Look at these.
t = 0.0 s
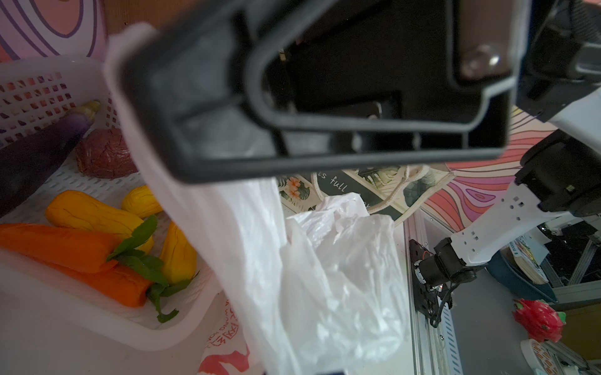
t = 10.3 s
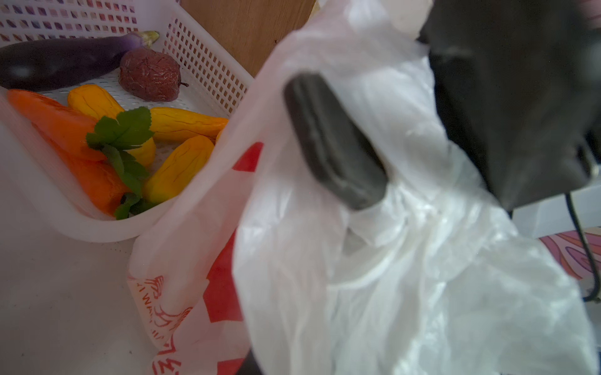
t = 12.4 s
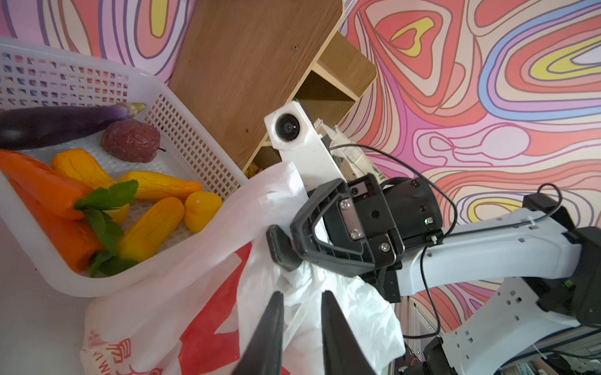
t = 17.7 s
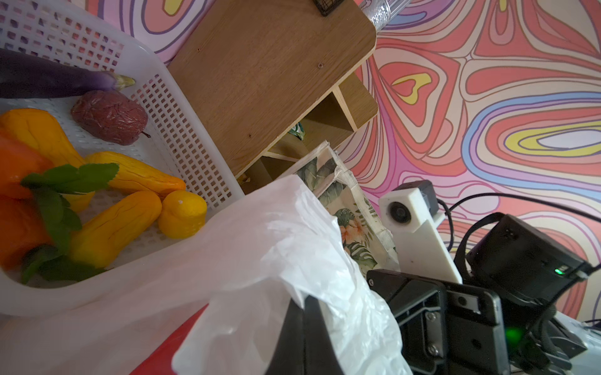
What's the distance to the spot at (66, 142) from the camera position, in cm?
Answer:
23 centimetres.
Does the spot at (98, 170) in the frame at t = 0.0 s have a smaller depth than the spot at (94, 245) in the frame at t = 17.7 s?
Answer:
No.
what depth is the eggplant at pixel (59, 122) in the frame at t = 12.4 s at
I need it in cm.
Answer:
30 centimetres.
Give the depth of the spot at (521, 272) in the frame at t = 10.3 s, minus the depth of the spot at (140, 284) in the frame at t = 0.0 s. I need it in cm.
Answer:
-18 centimetres.
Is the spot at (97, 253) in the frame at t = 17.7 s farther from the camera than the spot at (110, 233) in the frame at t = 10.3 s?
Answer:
Yes.
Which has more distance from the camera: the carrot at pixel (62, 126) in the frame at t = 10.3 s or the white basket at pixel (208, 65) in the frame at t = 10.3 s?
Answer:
The white basket.
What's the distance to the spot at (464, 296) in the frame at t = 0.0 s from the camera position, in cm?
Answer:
60 centimetres.
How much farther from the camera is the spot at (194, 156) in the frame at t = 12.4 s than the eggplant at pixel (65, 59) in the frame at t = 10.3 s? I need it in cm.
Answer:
15 centimetres.
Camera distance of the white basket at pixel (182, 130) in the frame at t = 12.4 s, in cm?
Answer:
42 centimetres.
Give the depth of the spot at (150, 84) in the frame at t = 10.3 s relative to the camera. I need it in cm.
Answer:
30 centimetres.
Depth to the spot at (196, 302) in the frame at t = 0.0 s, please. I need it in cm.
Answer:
21 centimetres.
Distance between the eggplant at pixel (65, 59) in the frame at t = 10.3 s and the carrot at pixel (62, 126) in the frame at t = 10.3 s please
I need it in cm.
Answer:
13 centimetres.
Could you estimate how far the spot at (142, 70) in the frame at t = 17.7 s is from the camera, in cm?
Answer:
38 centimetres.
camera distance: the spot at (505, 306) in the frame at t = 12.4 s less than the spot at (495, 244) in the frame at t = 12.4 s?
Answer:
No.
